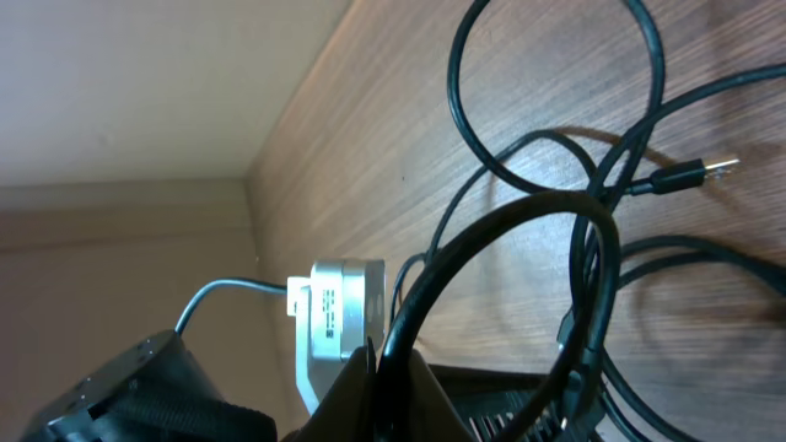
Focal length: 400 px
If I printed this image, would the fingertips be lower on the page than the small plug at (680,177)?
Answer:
Yes.
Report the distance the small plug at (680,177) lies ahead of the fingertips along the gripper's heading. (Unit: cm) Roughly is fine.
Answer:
The gripper's remaining advance to be level with the small plug at (680,177) is 12 cm.
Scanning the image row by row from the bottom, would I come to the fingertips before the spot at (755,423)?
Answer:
No.
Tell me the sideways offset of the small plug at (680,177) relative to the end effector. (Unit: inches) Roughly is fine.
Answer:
The left/right gap between the gripper fingers and the small plug at (680,177) measures 6 in to the right.
